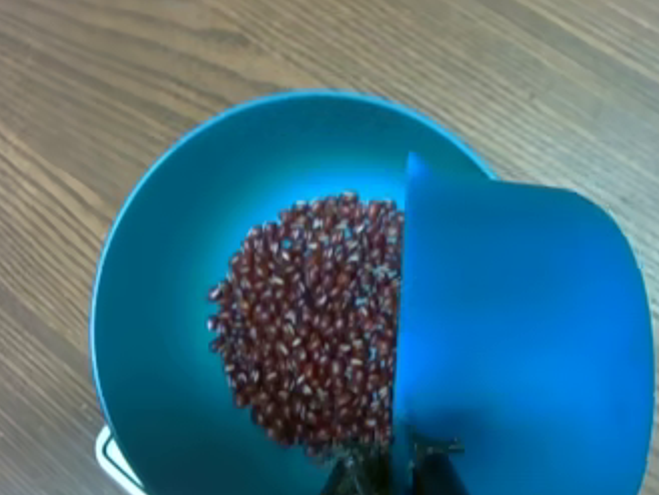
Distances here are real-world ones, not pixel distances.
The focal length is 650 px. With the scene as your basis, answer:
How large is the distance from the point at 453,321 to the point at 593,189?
9.32 inches

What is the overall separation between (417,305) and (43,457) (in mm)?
336

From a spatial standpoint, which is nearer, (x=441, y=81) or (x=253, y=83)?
(x=441, y=81)

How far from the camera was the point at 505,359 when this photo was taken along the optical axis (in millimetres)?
98

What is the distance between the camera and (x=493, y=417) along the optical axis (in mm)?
98

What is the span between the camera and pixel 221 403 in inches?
11.58

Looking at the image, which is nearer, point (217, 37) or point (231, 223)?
point (231, 223)

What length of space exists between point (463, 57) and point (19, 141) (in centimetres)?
25.5

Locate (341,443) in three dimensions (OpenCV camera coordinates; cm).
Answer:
(0.6, 8.5, 28.4)

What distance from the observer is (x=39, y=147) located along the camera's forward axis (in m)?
0.387

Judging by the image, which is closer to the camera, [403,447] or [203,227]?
[403,447]

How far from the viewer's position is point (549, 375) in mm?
99

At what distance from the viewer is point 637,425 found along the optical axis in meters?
0.099

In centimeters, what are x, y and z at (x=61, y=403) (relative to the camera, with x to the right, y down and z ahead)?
(-14.3, 8.4, 37.1)

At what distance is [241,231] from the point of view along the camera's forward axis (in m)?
0.297

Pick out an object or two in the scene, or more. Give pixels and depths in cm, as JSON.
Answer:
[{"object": "bowl", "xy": [157, 335], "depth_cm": 28.0}, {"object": "small blue scoop", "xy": [527, 365], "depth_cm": 9.9}]

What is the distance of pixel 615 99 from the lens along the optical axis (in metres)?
0.305

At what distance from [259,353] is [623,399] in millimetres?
212
